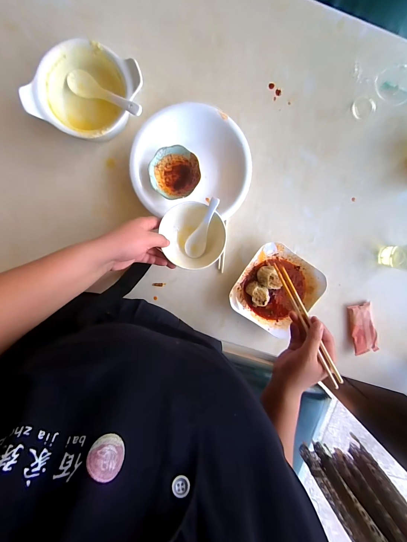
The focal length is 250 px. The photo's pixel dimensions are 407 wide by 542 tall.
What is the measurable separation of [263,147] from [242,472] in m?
0.52

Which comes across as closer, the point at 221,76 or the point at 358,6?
the point at 221,76

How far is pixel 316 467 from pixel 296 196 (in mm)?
755

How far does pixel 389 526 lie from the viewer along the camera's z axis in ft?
1.76

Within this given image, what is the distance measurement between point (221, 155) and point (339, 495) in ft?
2.76

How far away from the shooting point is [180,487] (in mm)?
162

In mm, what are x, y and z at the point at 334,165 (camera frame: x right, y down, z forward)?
(273, -221, 527)

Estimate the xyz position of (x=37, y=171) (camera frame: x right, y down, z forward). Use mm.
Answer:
(-327, -197, 496)

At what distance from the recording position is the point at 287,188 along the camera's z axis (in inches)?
20.95

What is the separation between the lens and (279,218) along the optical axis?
0.54m

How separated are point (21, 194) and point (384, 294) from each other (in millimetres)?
813

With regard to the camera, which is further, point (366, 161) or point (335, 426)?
point (335, 426)

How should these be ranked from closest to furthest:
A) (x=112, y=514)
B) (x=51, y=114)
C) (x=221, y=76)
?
(x=112, y=514), (x=51, y=114), (x=221, y=76)

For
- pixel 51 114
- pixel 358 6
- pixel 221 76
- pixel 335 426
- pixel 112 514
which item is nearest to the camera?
pixel 112 514

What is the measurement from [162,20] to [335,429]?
1.87 metres

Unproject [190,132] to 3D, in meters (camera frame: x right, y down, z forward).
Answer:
(-0.024, -0.260, 0.475)

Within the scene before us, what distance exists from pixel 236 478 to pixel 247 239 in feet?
1.34

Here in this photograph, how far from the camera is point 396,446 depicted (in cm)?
66.0

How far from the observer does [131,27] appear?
473 millimetres

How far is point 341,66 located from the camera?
49.5cm

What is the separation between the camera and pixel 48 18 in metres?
0.47

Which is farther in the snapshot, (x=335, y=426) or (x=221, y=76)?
(x=335, y=426)

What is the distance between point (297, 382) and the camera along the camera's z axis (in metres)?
0.39
